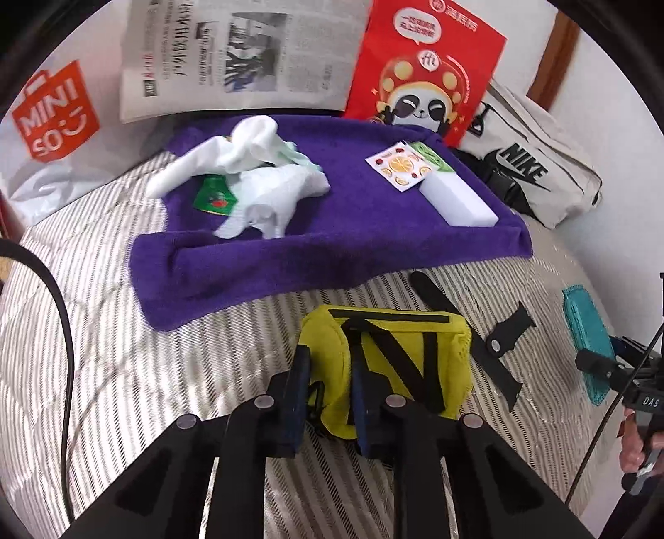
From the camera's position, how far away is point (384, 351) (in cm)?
13.0

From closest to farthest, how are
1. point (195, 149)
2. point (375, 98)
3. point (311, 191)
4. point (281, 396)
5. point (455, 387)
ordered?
1. point (281, 396)
2. point (455, 387)
3. point (195, 149)
4. point (311, 191)
5. point (375, 98)

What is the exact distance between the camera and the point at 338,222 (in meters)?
0.199

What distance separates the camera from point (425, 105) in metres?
0.276

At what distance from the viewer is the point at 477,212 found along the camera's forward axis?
20.9 cm

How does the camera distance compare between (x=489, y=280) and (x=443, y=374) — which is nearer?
(x=443, y=374)

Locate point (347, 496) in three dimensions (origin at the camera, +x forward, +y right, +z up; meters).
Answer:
(0.098, 0.010, -0.107)

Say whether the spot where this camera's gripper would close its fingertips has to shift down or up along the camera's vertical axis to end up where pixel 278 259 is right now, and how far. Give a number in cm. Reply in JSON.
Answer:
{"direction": "up", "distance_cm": 5.0}

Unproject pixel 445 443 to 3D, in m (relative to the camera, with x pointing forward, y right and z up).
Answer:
(0.063, 0.037, -0.049)

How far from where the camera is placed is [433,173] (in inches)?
9.38

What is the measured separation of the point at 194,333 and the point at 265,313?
0.045 metres

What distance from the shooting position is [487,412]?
13.6 centimetres

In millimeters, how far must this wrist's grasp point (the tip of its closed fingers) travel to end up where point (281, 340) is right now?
29

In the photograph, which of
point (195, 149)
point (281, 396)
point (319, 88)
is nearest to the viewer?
point (281, 396)

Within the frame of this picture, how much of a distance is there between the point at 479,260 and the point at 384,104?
0.236m

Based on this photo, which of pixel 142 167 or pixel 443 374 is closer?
pixel 443 374

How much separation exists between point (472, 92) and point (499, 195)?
17.8 centimetres

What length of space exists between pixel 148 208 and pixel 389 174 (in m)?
0.246

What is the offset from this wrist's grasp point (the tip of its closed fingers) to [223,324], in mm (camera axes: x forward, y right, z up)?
(8, -60, 14)

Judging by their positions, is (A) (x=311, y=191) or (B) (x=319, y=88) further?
(B) (x=319, y=88)

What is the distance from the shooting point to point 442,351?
13.3cm

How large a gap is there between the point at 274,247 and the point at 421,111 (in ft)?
1.058

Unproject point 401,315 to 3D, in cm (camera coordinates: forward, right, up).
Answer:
(14.0, 4.1, -1.6)

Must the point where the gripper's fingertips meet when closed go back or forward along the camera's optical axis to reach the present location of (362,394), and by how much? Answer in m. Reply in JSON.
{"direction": "back", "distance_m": 0.048}

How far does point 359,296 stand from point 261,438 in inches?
4.64

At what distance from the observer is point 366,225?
204 mm

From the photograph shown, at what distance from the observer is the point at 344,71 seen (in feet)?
0.729
